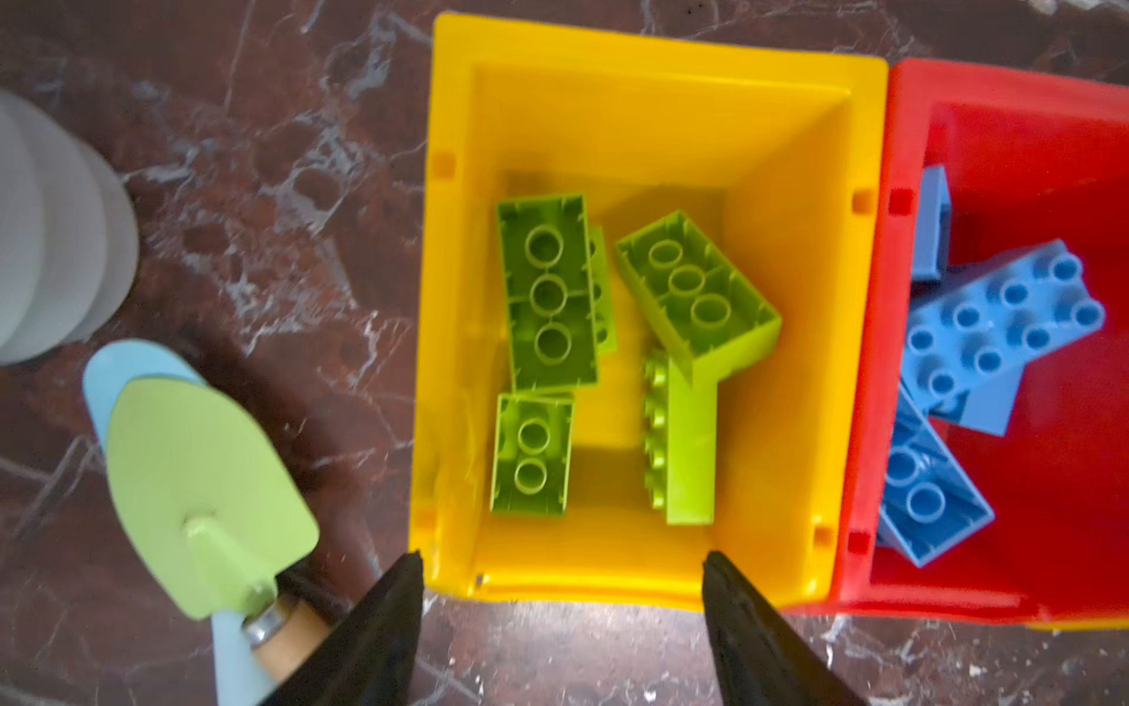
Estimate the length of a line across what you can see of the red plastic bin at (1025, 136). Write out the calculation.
Actual size ≈ 18.5 cm
Opposite edges: (967, 619), (1000, 69)
Size in the image = sqrt((1000 - 967)^2 + (619 - 69)^2) = 551 px
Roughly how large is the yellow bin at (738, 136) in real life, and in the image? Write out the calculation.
Actual size ≈ 17.4 cm
Opposite edges: (620, 601), (661, 39)
Size in the image = sqrt((661 - 620)^2 + (601 - 39)^2) = 563 px
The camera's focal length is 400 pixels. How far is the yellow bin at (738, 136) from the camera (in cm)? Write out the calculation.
Distance from the camera = focal length * actual size / size in the image = 400 * 17.4 / 563 = 12.4 cm
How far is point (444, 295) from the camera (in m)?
0.106
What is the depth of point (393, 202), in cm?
17.9
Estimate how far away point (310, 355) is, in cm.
18.2
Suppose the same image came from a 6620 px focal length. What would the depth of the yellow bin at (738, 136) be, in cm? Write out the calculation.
Distance from the camera = focal length * actual size / size in the image = 6620 * 17.4 / 563 = 204.6 cm
